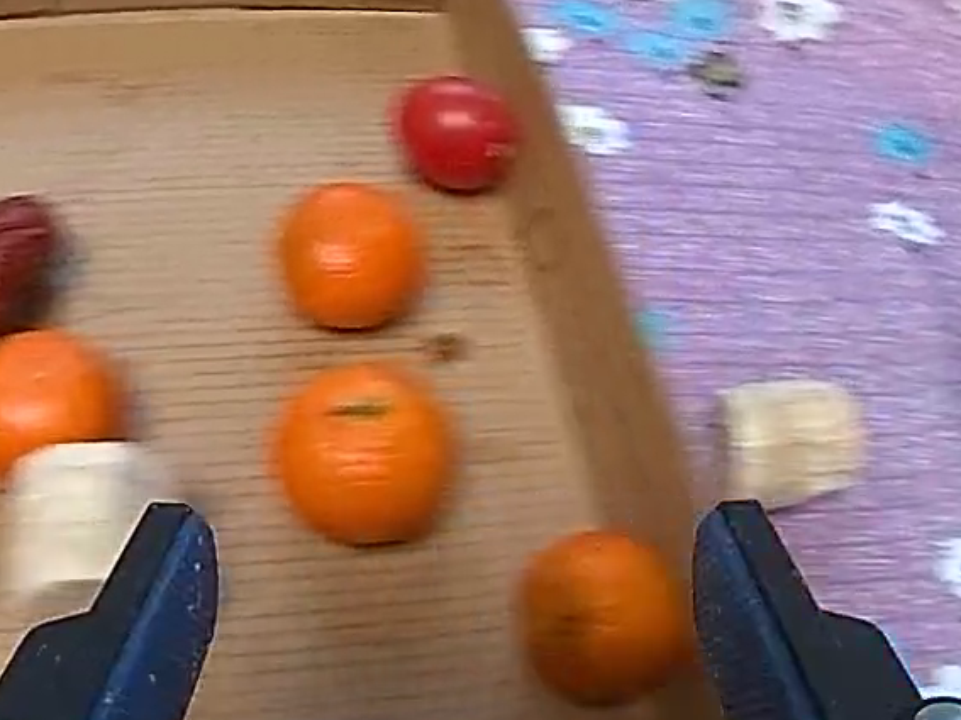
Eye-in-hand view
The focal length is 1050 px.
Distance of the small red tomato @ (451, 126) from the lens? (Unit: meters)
0.265 meters

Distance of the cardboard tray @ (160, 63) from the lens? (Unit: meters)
0.299 meters

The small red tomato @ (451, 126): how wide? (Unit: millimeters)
29 millimeters

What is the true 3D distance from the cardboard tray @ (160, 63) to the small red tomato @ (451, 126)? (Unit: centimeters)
9.6 centimeters

